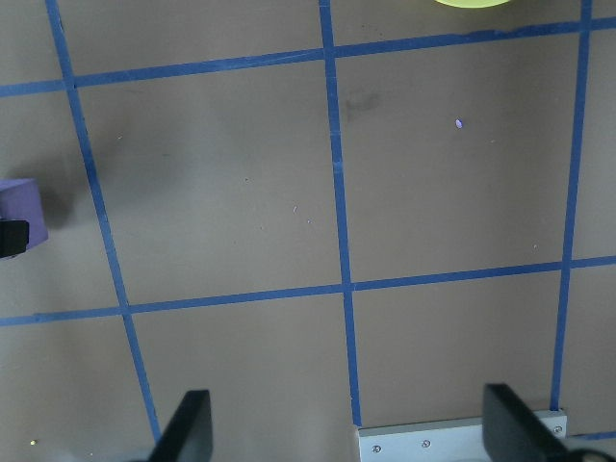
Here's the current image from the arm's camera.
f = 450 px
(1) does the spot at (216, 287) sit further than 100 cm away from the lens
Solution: Nope
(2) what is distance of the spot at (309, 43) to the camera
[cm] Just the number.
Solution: 40.6
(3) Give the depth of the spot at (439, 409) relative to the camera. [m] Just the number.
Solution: 0.537
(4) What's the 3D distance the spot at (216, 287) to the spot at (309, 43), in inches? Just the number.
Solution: 10.4
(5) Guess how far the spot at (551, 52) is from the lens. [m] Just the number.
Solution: 0.411
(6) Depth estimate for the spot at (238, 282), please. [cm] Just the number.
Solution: 47.9
